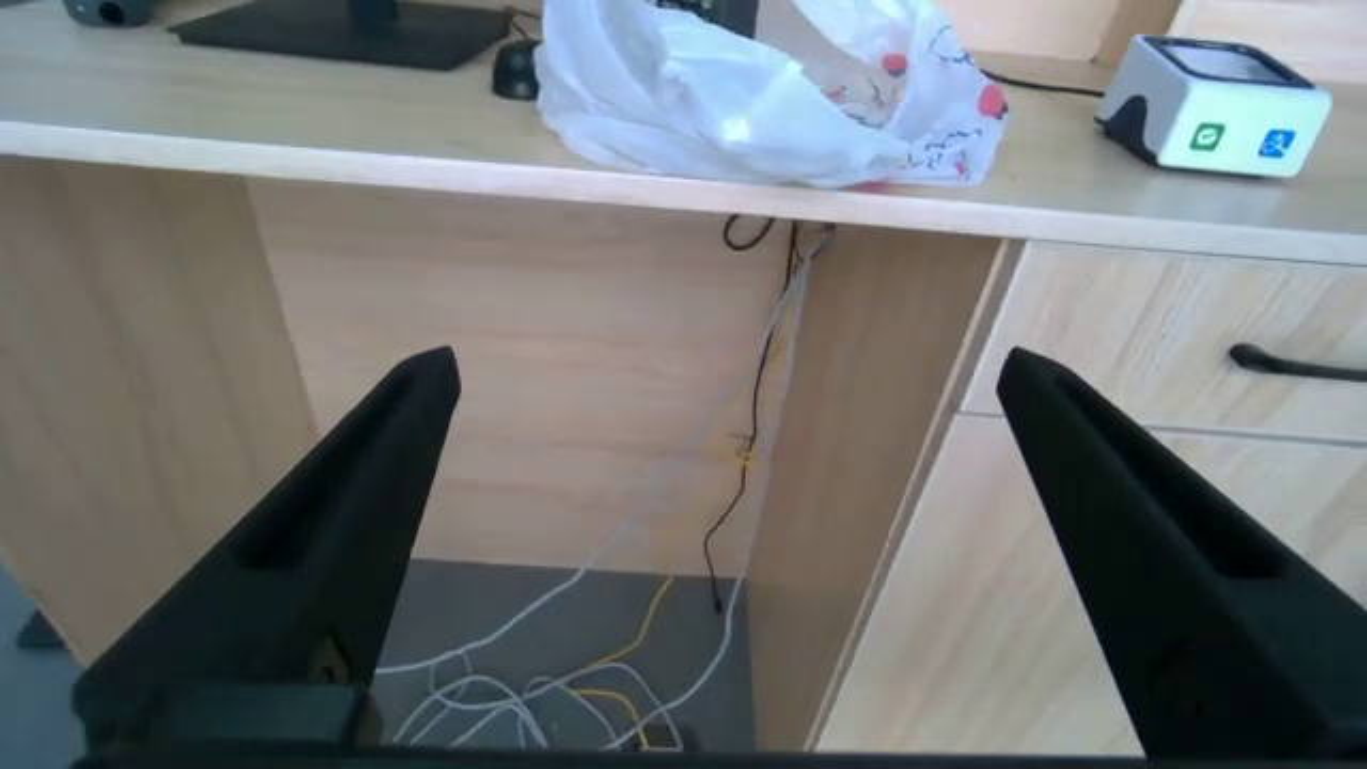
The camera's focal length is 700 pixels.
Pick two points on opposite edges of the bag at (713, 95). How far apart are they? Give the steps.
Physical size: about 30.0 cm
Edge pixels: (539, 95), (1002, 95)
Apparent size = 1002 - 539 = 463 px
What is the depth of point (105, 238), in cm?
69.0
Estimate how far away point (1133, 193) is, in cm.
43.4
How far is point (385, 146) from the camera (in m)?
0.402
